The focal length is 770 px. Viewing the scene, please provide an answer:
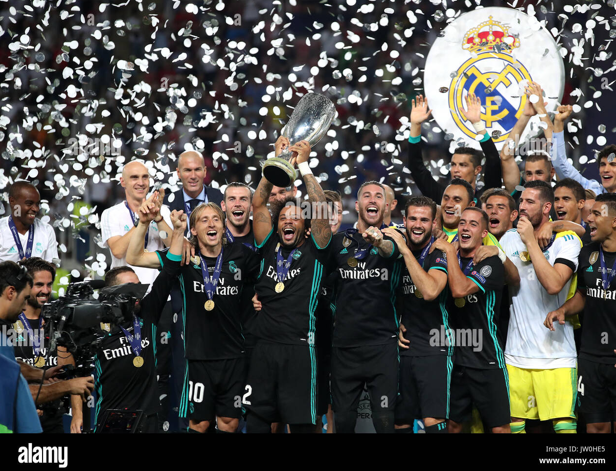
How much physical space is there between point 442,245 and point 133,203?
227 centimetres

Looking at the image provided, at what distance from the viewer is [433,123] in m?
6.87

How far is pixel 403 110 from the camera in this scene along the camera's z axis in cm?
685

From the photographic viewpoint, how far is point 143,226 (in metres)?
4.90

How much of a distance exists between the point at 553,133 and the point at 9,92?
4501 millimetres

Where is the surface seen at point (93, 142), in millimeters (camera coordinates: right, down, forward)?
(-1800, -781, 6449)

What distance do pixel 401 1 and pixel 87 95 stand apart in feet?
9.46

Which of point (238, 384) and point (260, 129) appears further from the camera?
point (260, 129)

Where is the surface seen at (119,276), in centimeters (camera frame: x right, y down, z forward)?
(-114, 25, 465)

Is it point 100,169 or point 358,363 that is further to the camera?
point 100,169

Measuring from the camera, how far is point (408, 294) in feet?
15.6

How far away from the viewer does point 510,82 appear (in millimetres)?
6669

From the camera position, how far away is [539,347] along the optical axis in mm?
4670

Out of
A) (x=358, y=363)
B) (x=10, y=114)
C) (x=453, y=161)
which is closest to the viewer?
(x=358, y=363)

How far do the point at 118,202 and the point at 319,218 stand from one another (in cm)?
255

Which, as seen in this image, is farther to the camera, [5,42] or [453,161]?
[5,42]

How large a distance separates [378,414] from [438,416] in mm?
349

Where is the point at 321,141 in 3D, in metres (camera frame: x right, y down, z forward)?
(0.12, -0.82, 6.74)

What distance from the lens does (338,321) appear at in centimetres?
469

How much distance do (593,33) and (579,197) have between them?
224 cm

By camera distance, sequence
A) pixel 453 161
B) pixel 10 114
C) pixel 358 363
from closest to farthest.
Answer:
pixel 358 363, pixel 453 161, pixel 10 114

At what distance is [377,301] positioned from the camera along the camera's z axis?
4.65m

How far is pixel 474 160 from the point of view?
5.54m
